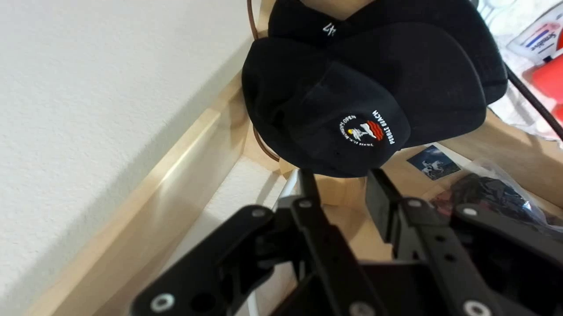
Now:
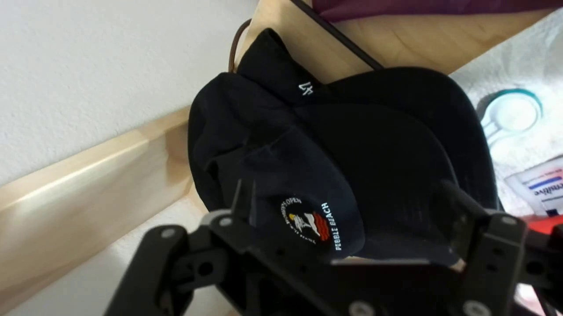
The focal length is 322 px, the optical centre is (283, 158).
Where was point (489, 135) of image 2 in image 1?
[486, 16]
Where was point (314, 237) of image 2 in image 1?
[371, 140]
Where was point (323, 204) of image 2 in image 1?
[374, 112]
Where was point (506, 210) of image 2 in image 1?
[513, 71]
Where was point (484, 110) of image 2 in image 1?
[477, 0]
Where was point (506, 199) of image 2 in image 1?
[511, 61]
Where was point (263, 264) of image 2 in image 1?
on the gripper
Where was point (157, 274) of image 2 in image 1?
on the gripper
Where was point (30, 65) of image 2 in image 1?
[71, 91]
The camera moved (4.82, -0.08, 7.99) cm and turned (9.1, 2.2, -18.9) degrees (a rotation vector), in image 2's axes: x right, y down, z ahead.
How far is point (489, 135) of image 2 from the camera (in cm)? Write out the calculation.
Same point in image 1: (486, 16)
Lens distortion: small
With the camera's turn undone = (486, 16) rotated by (-9.1, -2.2, 18.9) degrees = (487, 141)
Disparity in y = 141 - 135 = 6 px, too small to triangulate
Estimated depth ≈ 22.5 cm
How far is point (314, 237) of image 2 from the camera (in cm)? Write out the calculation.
Same point in image 1: (371, 140)
Lens distortion: small
With the camera's turn undone = (371, 140) rotated by (-9.1, -2.2, 18.9) degrees = (352, 218)
Disparity in x = 352 - 314 = 38 px
Pixels from centre = 352 - 283 = 69 px
Depth = (focal length × move right - pixels from centre × move ahead) / disparity = (322 × 4.82 - 69 × 7.99) / 38 = (1552.04 - 551.31) / 38 = 1000.73 / 38 = 26.3 cm
